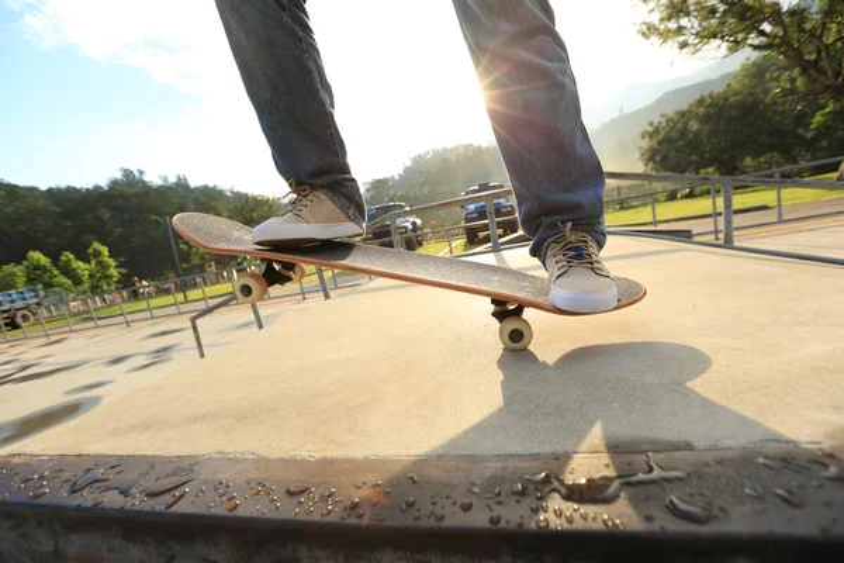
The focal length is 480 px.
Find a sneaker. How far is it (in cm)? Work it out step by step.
Pixel: (307, 221)
Endpoints: (252, 231), (346, 214)
Size in pixels = √((346 - 252)² + (231 - 214)²) = 96 px
Physical size ≈ 15.6 cm
Distance = focal length × physical size / size in pixels = 480 × 15.6 / 96 = 78.0 cm
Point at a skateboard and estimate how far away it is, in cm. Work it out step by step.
Pixel: (393, 268)
Endpoints: (173, 225), (637, 301)
Size in pixels = √((637 - 173)² + (301 - 225)²) = 470 px
Physical size ≈ 77.0 cm
Distance = focal length × physical size / size in pixels = 480 × 77.0 / 470 = 78.6 cm
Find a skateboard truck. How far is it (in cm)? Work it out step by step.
Pixel: (267, 279)
Endpoints: (235, 293), (301, 265)
Size in pixels = √((301 - 235)² + (293 - 265)²) = 72 px
Physical size ≈ 12.7 cm
Distance = focal length × physical size / size in pixels = 480 × 12.7 / 72 = 84.7 cm
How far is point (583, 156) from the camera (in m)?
0.672
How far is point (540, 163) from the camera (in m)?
0.668
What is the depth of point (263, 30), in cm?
72.2
